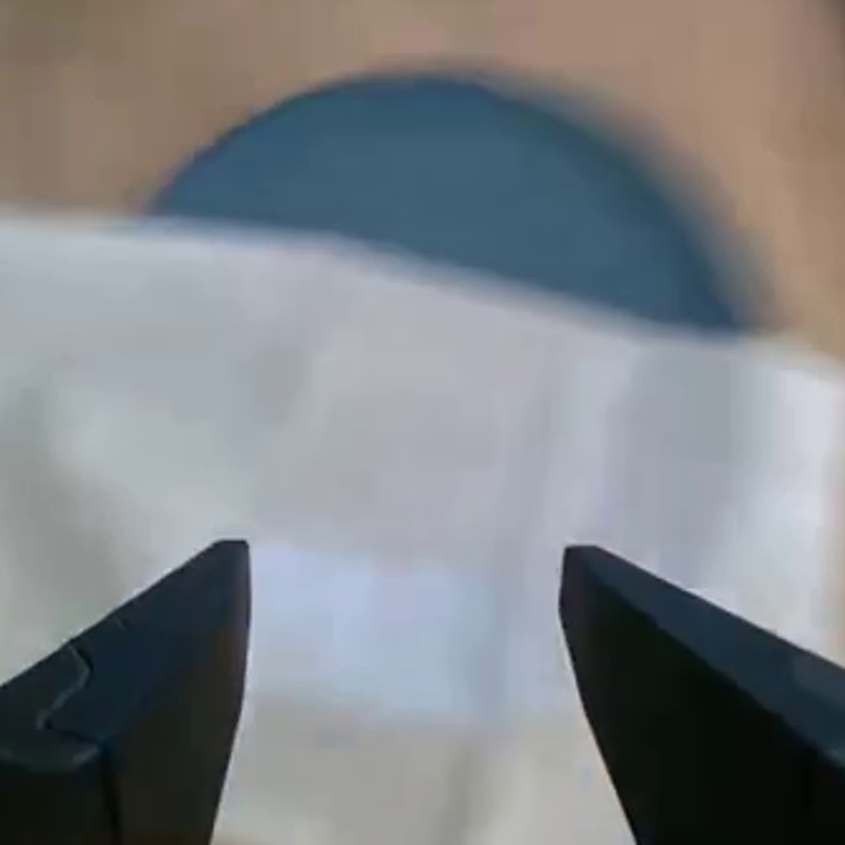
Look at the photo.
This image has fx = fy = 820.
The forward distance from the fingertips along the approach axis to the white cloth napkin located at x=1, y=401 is 23 centimetres.
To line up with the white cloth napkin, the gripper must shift left.
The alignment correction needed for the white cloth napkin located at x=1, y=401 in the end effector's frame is 15 centimetres left and 5 centimetres down.
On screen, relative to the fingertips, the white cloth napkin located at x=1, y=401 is higher.
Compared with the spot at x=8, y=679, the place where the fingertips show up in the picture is higher.
